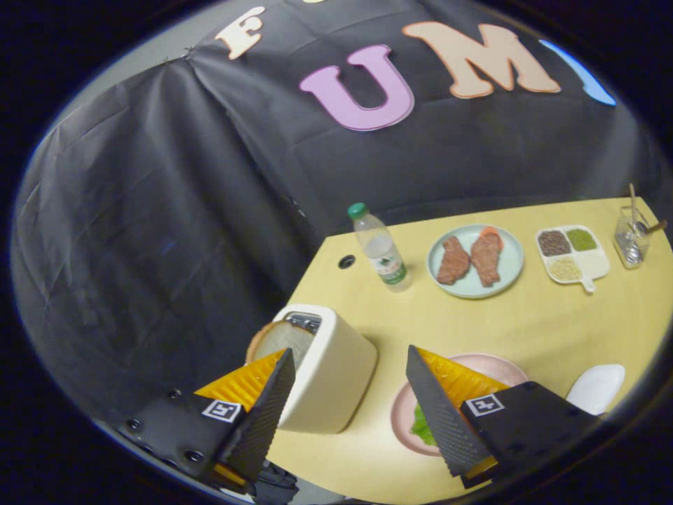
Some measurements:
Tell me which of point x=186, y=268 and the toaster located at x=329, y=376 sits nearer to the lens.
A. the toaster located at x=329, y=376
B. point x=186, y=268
A.
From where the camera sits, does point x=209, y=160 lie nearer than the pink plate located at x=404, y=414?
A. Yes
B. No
B.
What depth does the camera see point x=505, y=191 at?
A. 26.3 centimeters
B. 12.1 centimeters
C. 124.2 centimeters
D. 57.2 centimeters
D.
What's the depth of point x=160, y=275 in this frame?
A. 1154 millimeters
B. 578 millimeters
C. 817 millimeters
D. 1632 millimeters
B.
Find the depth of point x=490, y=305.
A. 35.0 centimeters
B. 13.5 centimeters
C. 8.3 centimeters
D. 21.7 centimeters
A.
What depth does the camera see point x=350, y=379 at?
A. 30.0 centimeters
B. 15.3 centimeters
A.
